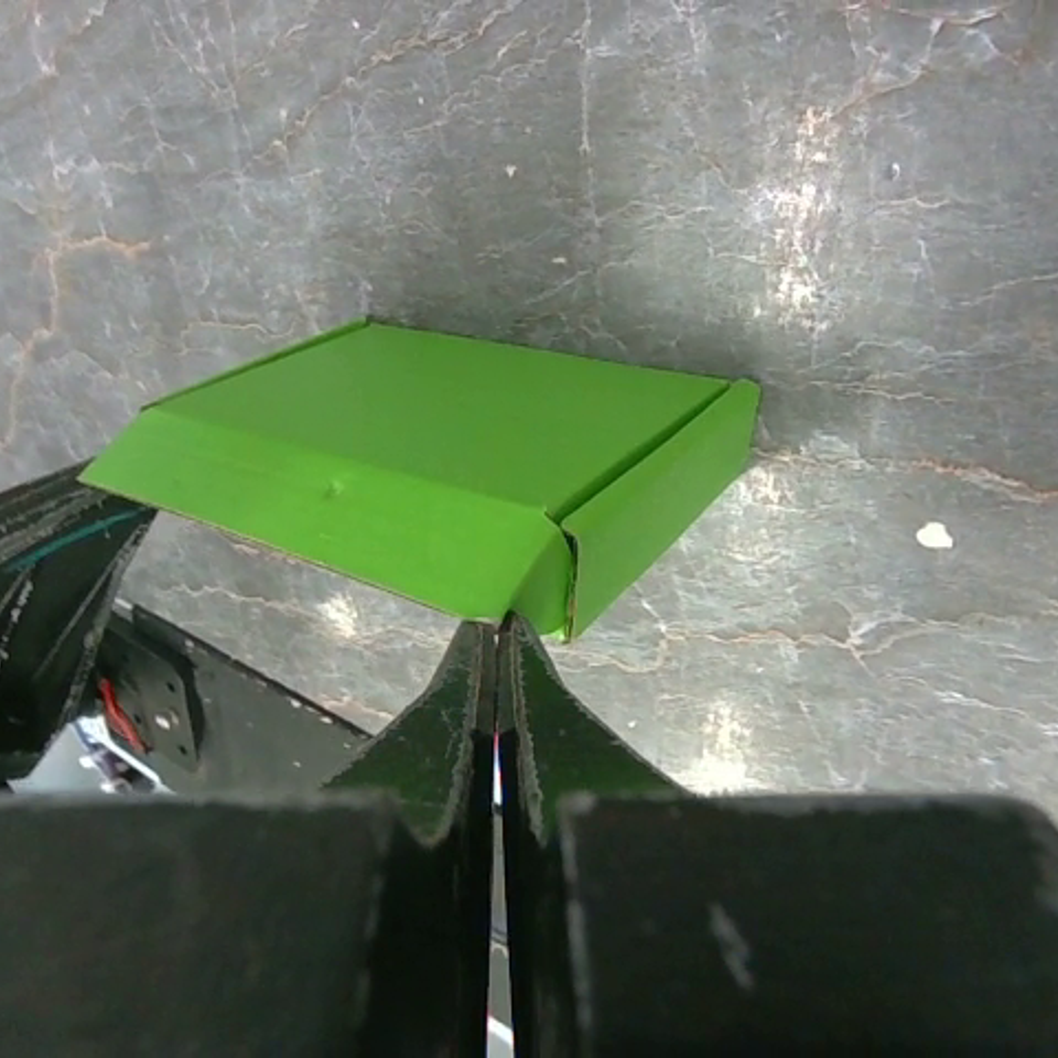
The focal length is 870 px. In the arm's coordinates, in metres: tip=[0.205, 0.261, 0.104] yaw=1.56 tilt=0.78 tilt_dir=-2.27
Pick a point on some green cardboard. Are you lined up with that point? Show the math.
Green cardboard: at (483, 479)
Spot straight below the gripper: (719, 482)
Error right in the image ≈ -0.015 m
Error up in the image ≈ 0.020 m
Image right, in the arm's axes = (cos(yaw), sin(yaw)) = (cos(1.56), sin(1.56)) = (0.011, 1.000)
Image up, in the arm's axes = (-sin(yaw), cos(yaw)) = (-1.000, 0.011)
Move = error right · image right + error up · image up = -0.015 · (0.011, 1.000) + 0.020 · (-1.000, 0.011) = (-0.020, -0.015) m
Target = tip + move = (0.205, 0.261) + (-0.020, -0.015) = (0.185, 0.246) m
Distance to move = √((-0.020)² + (-0.015)²) = 0.025 m
Lined up (within 0.02 m)? 0.025 ≥ 0.02, so no
